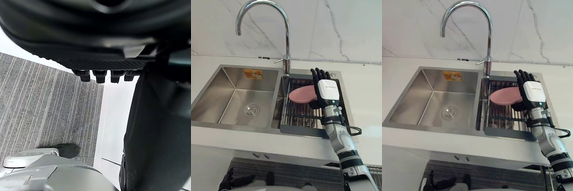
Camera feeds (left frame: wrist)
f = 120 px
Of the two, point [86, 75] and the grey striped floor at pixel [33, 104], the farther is the grey striped floor at pixel [33, 104].
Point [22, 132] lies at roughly 571 millimetres from the camera.
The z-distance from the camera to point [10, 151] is 538 millimetres.
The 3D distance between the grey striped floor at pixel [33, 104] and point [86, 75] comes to 573 millimetres.
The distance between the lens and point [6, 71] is 631 millimetres.
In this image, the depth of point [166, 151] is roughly 44 millimetres.
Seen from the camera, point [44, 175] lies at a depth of 121 millimetres.
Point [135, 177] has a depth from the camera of 58 millimetres.
